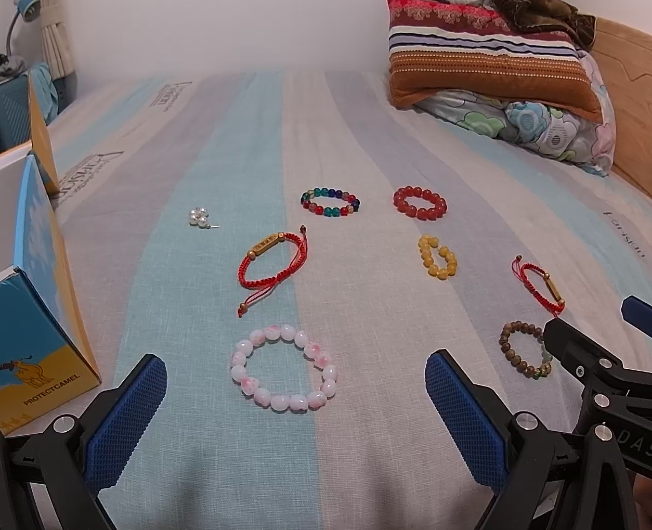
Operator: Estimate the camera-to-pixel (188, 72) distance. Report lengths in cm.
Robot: 100.8
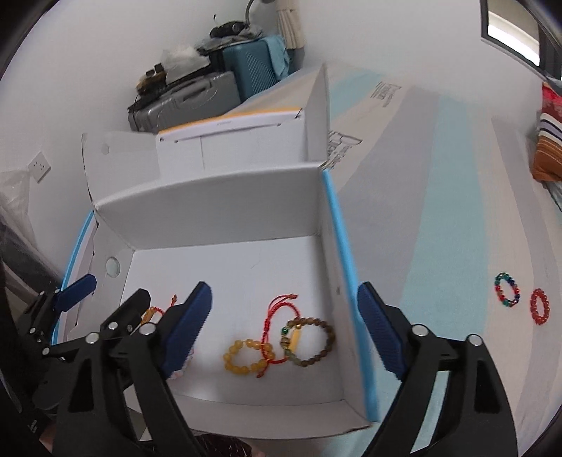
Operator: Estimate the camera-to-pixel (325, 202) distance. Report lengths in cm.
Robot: 21.3
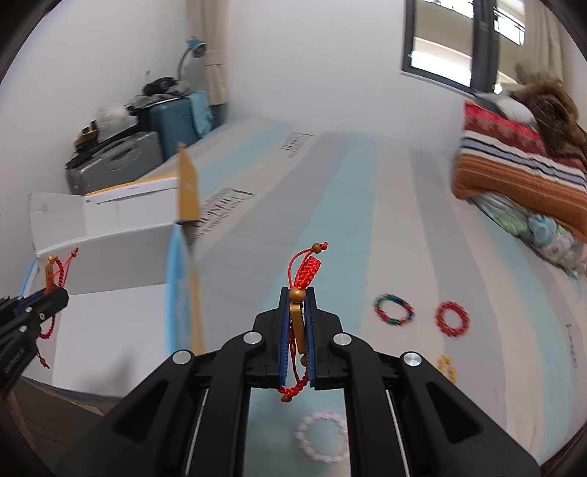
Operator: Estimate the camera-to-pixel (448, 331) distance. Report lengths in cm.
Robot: 29.3
